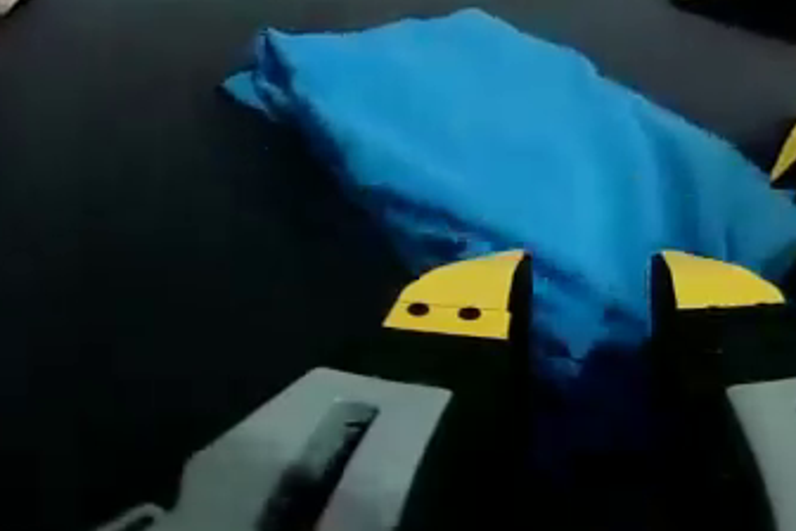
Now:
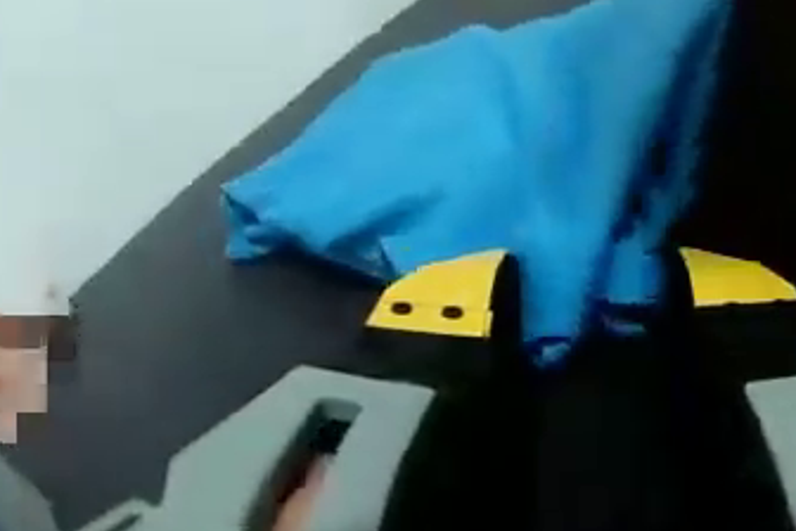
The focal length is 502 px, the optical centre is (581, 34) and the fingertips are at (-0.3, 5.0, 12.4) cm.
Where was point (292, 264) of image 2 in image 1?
[284, 141]
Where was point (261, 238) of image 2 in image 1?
[273, 102]
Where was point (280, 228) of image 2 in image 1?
[310, 116]
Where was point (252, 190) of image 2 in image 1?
[297, 56]
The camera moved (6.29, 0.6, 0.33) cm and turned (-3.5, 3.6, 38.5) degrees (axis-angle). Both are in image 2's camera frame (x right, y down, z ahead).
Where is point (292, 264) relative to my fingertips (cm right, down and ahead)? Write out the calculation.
In image 1: (284, 141)
Lens distortion: too large to triangulate
Depth ≈ 21.1 cm
Right of the camera ≈ -15.1 cm
Down from the camera ≈ 12.1 cm
Offset = (right, down, depth) - fingertips = (-15.1, 12.1, 21.1) - (-0.3, 5.0, 12.4) = (-14.8, 7.1, 8.7) cm
Would the fingertips close on that exact spot? no
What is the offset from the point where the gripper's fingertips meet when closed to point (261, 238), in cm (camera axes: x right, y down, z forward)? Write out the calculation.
In image 1: (273, 102)
Lens distortion: too large to triangulate
Depth ≈ 22.0 cm
Right of the camera ≈ -17.7 cm
Down from the camera ≈ 11.3 cm
Offset = (right, down, depth) - fingertips = (-17.7, 11.3, 22.0) - (-0.3, 5.0, 12.4) = (-17.4, 6.3, 9.6) cm
Would the fingertips close on that exact spot? no
